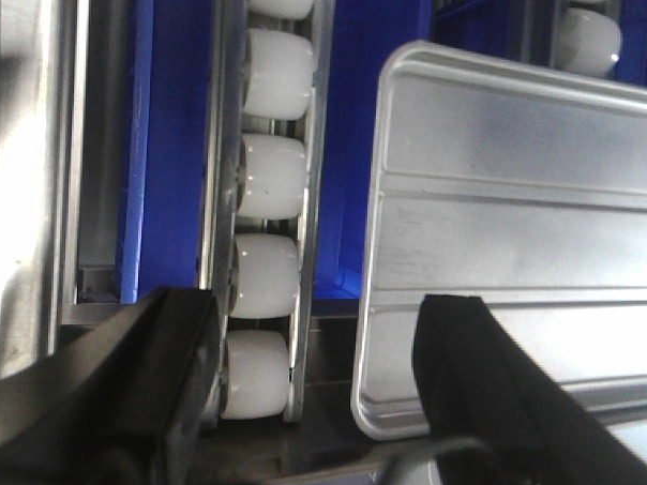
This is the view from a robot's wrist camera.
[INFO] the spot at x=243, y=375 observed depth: 21cm
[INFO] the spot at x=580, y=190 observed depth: 23cm
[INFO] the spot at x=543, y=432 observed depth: 8cm
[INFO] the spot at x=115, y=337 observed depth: 9cm
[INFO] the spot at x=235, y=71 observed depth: 19cm
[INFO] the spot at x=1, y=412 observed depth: 7cm
